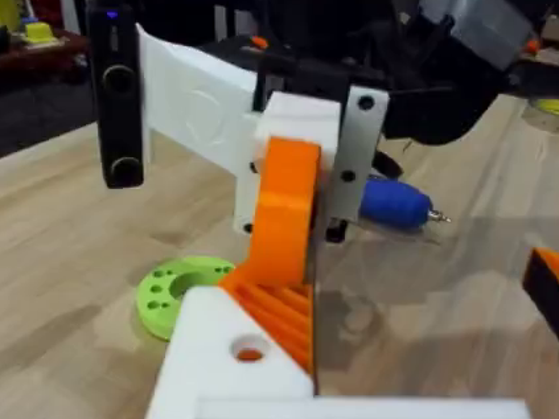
[request] In three-dimensional space, how far apart are the blue screwdriver located at <391, 201> and the point at <16, 200> (cm)? Format: JSON
[reply] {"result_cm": 40.5}
[request] How much further away from here is the point at <87, 99> than the blue screwdriver located at <391, 201> (cm)? Format: JSON
[reply] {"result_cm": 283.9}
[request] What's the distance to the point at <546, 147> from the camera position (cm)? Format: JSON
[reply] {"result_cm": 69.1}
[request] Camera distance of the point at <134, 409> (cm)? Format: JSON
[reply] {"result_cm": 32.1}
[request] Is the point at <356, 79> or is the point at <16, 200> the farther one from the camera? Format: JSON
[reply] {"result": "point at <16, 200>"}
